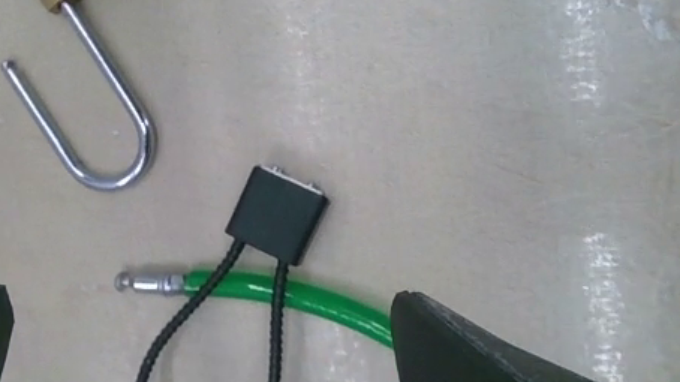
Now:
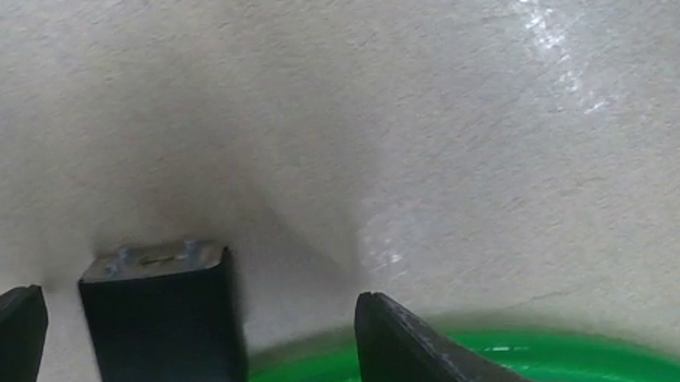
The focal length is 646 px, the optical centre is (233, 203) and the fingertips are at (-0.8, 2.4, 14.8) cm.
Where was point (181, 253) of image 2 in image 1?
[307, 185]
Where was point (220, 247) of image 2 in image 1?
[327, 195]
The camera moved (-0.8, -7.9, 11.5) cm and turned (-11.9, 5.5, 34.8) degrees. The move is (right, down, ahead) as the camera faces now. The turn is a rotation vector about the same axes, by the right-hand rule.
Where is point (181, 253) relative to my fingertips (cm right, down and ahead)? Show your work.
Match in image 1: (307, 185)
Lens distortion: small
Without the rotation = (307, 185) rotated by (11.9, -5.5, -34.8) degrees = (185, 34)
Shift in y = 34 - 253 = -219 px
Pixels from centre = 34 - 203 = -169 px
Depth = (focal length * move down - pixels from centre * move ahead) / shift = (646 * (-7.9) - (-169) * 11.5) / (-219) = (-5103.4 - (-1943.5)) / (-219) = -3159.9 / (-219) = 14.4 cm
Right of the camera = (x - centre x) * depth / focal length = (181 - 233) * 14.4 / 646 = -1.2 cm
Down from the camera = (y - centre y) * depth / focal length = (253 - 203) * 14.4 / 646 = 1.1 cm
Offset = (right, down, depth) - fingertips = (-1.2, 1.1, 14.4) - (-0.8, 2.4, 14.8) = (-0.4, -1.3, -0.4) cm
Between the fingers? maybe
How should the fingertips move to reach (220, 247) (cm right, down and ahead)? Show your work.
Match in image 1: (327, 195)
Lens distortion: small
Without the rotation = (327, 195) rotated by (11.9, -5.5, -34.8) degrees = (208, 32)
Shift in y = 32 - 247 = -215 px
Pixels from centre = 32 - 203 = -171 px
Depth = (focal length * move down - pixels from centre * move ahead) / shift = (646 * (-7.9) - (-171) * 11.5) / (-215) = (-5103.4 - (-1966.5)) / (-215) = -3136.9 / (-215) = 14.6 cm
Right of the camera = (x - centre x) * depth / focal length = (220 - 233) * 14.6 / 646 = -0.3 cm
Down from the camera = (y - centre y) * depth / focal length = (247 - 203) * 14.6 / 646 = 1.0 cm
Offset = (right, down, depth) - fingertips = (-0.3, 1.0, 14.6) - (-0.8, 2.4, 14.8) = (0.5, -1.4, -0.2) cm
Between the fingers? maybe
